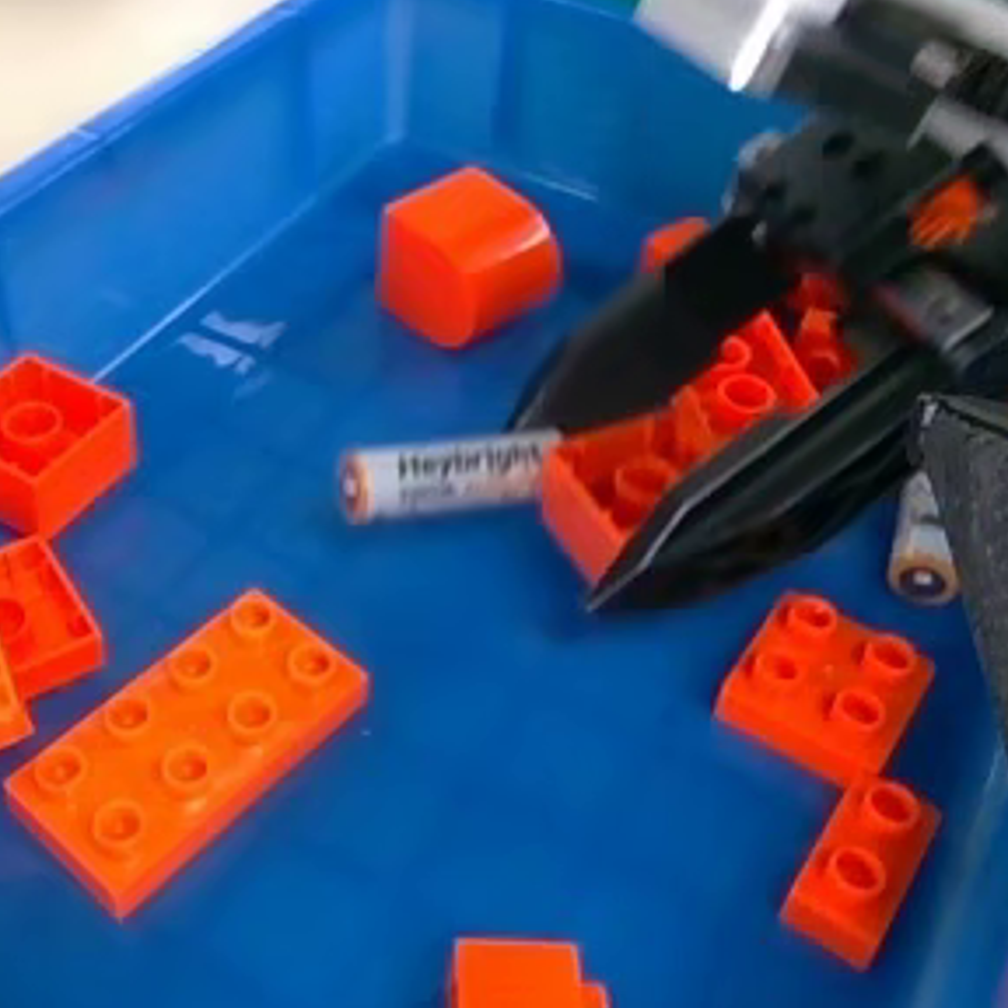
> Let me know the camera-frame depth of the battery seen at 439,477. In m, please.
0.277 m
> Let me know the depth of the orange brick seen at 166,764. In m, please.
0.225 m
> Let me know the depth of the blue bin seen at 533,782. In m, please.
0.236 m
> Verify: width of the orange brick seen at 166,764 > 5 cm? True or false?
false
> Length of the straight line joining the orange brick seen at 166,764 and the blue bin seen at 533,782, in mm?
63 mm
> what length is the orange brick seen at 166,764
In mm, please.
57 mm
